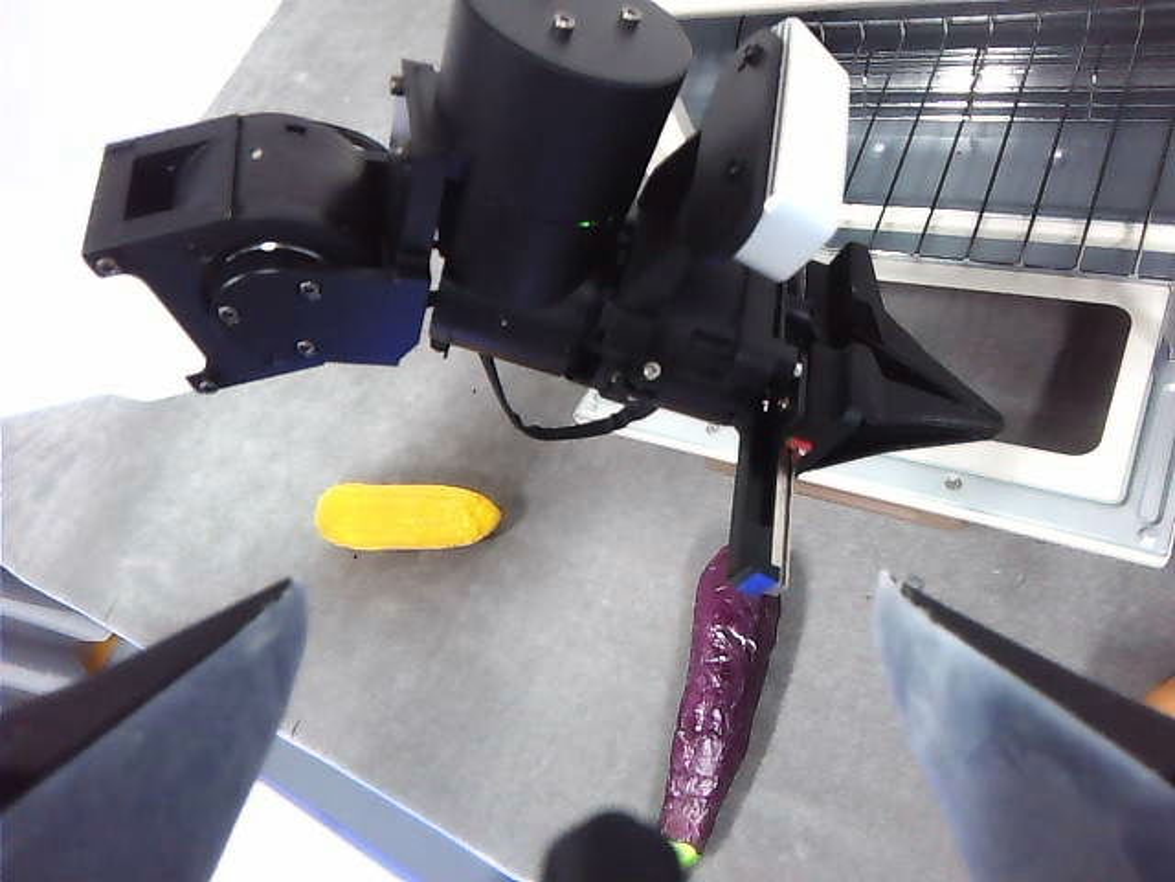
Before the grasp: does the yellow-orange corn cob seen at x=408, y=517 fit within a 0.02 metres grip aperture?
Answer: Nope
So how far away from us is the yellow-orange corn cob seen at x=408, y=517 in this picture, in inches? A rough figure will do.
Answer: Depth: 20 inches.
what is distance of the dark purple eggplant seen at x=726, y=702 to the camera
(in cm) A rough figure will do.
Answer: About 39 centimetres from the camera.
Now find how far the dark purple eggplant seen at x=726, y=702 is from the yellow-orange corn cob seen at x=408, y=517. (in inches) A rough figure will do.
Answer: My estimate is 9 inches.
